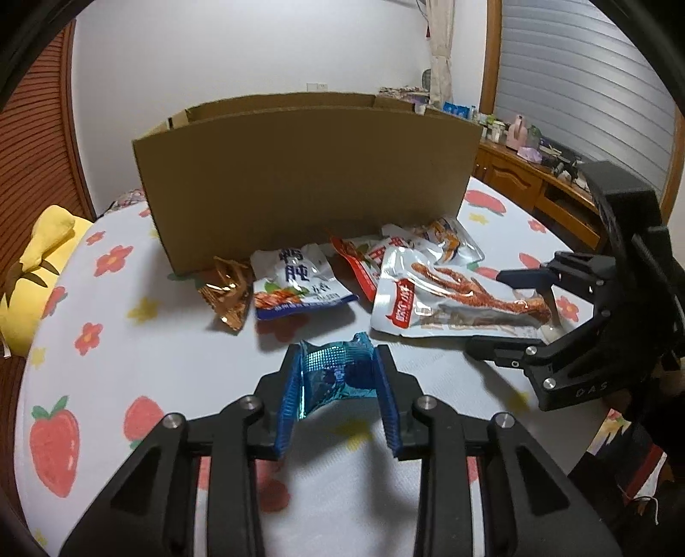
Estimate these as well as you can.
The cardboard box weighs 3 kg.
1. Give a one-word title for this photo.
Snacks
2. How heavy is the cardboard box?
3 kg
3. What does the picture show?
A gripper holds a shiny blue packet over a patterned table with snack packets and a cardboard box, while another gripper reaches in from the right.
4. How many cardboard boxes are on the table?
There is one cardboard box on the table.
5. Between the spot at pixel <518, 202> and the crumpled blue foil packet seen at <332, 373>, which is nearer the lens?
crumpled blue foil packet seen at <332, 373>
